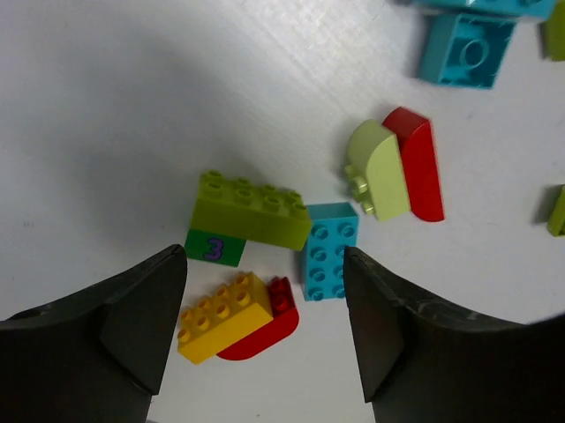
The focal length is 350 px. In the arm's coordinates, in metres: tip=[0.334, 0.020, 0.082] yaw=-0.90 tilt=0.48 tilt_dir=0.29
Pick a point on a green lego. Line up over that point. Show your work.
Green lego: at (238, 209)
Spot straight below the gripper: (253, 220)
Error right in the image ≈ -0.007 m
Error up in the image ≈ 0.007 m
Image right, in the arm's axes = (cos(yaw), sin(yaw)) = (cos(-0.90), sin(-0.90)) = (0.622, -0.783)
Image up, in the arm's axes = (-sin(yaw), cos(yaw)) = (0.783, 0.622)
Move = error right × image right + error up × image up = -0.007 × (0.622, -0.783) + 0.007 × (0.783, 0.622) = (0.001, 0.010) m
New position = tip + move = (0.334, 0.020) + (0.001, 0.010) = (0.335, 0.030) m
Distance to move = √(0.001² + 0.010²) = 0.010 m
Lined up before the move (within 0.02 m)? 0.010 < 0.02, so yes
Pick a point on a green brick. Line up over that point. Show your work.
Green brick: at (556, 225)
Spot straight below the gripper: (253, 220)
Error right in the image ≈ 0.219 m
Error up in the image ≈ -0.032 m
Image right, in the arm's axes = (cos(yaw), sin(yaw)) = (cos(-0.90), sin(-0.90)) = (0.622, -0.783)
Image up, in the arm's axes = (-sin(yaw), cos(yaw)) = (0.783, 0.622)
Move = error right × image right + error up × image up = 0.219 × (0.622, -0.783) + (-0.032) × (0.783, 0.622) = (0.111, -0.191) m
New position = tip + move = (0.334, 0.020) + (0.111, -0.191) = (0.445, -0.171) m
Distance to move = √(0.111² + (-0.191)²) = 0.221 m
Lined up before the move (within 0.02 m)? 0.221 ≥ 0.02, so no
